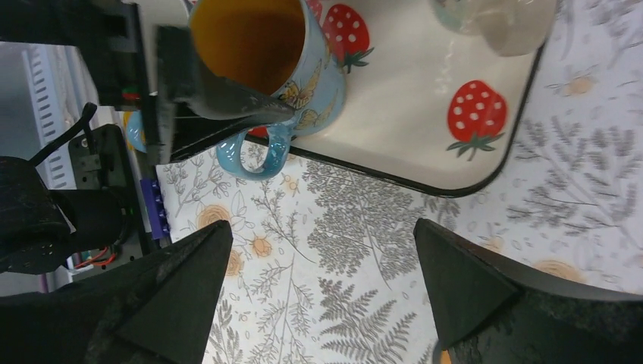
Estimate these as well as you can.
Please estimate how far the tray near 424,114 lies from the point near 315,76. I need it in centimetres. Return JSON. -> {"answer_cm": 11.4}
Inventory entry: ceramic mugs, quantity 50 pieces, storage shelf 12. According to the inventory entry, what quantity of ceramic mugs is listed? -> The entry lists 50 pieces.
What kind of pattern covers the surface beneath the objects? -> Flowers and leaves on white
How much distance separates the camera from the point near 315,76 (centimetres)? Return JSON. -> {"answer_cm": 20.8}
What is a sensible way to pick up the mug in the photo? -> Grip it gently by its handle
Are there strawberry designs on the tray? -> Yes, the tray is decorated with red strawberries.
